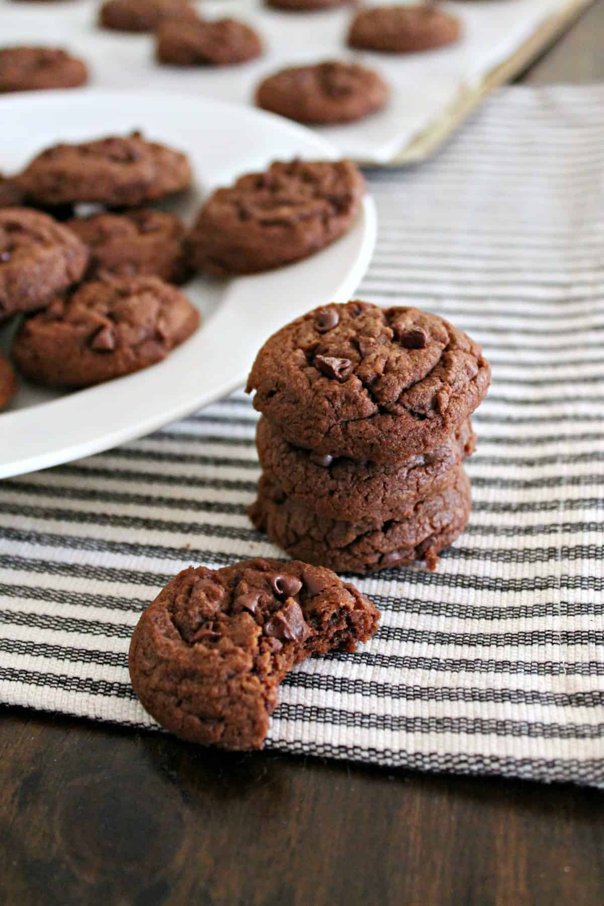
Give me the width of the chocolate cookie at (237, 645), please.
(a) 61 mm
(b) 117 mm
a
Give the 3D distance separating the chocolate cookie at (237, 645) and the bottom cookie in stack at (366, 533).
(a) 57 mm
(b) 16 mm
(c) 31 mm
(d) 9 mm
a
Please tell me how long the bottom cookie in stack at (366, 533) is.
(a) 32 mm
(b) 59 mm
b
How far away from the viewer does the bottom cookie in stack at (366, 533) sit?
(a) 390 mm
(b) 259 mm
a
